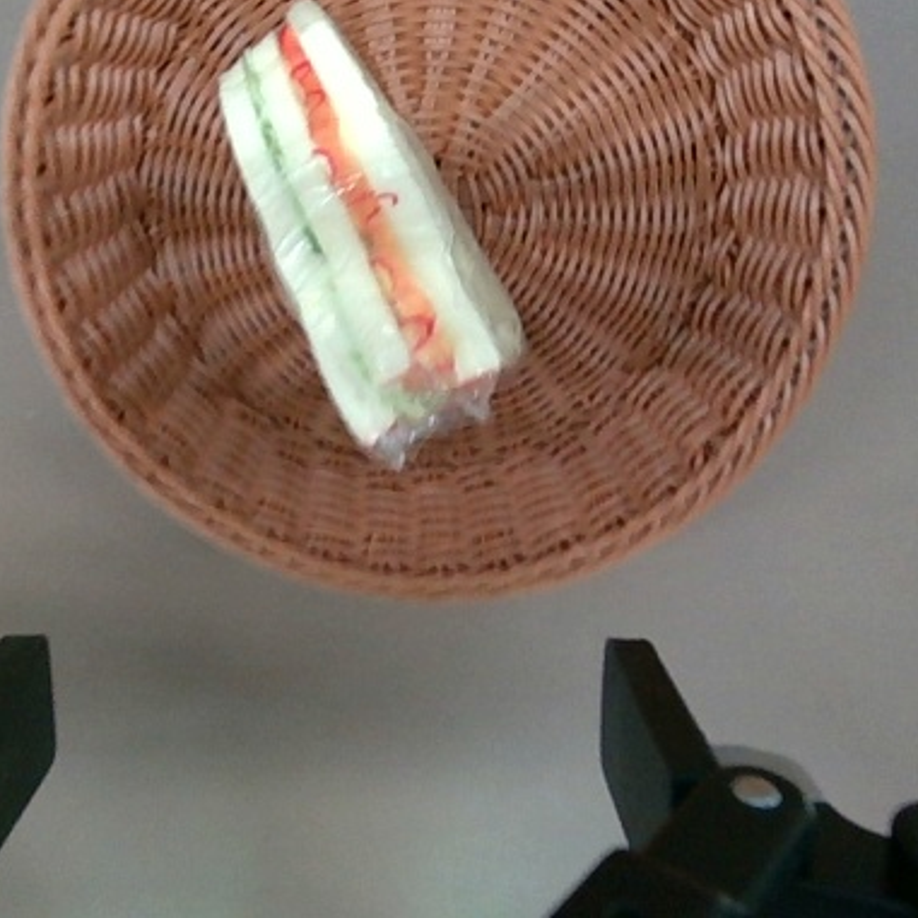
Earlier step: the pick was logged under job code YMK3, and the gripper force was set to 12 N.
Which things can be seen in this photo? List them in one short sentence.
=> A wrapped sandwich, a round woven basket, a plain grey surface and black gripper fingers are in view.
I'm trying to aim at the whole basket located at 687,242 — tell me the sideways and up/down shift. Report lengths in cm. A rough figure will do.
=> 12 cm right, 6 cm up.
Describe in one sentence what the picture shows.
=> A plastic-wrapped sandwich lies in a round brown wicker basket on a grey surface, with the black fingers of a gripper at the lower edges of the view.
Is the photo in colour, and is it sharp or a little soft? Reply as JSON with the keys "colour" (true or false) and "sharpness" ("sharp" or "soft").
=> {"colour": true, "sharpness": "soft"}
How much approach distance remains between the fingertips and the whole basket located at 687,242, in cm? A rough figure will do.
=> 20 cm.
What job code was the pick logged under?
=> YMK3
